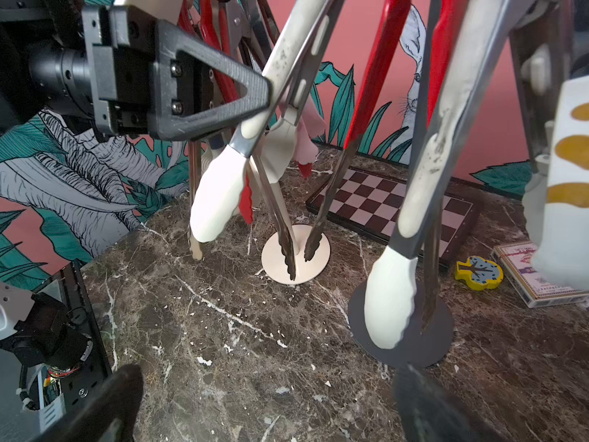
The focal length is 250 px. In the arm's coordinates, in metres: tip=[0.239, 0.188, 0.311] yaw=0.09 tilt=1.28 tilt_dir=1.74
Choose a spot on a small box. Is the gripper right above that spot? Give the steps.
Small box: at (530, 286)
Where the gripper would land: below the picture
Gap right in the picture ≈ 0.309 m
Gap up in the picture ≈ 0.170 m
Picture right, in the arm's axes = (cos(yaw), sin(yaw)) = (cos(0.09), sin(0.09)) = (0.996, 0.090)
Picture up, in the arm's axes = (-sin(yaw), cos(yaw)) = (-0.090, 0.996)
Move = gap right × picture right + gap up × picture up = 0.309 × (0.996, 0.090) + 0.170 × (-0.090, 0.996) = (0.292, 0.197) m
Target = tip + move = (0.239, 0.188) + (0.292, 0.197) = (0.531, 0.385) m
Length of the move = √(0.292² + 0.197²) = 0.352 m
Lined up (within 0.02 m)? 0.352 ≥ 0.02, so no
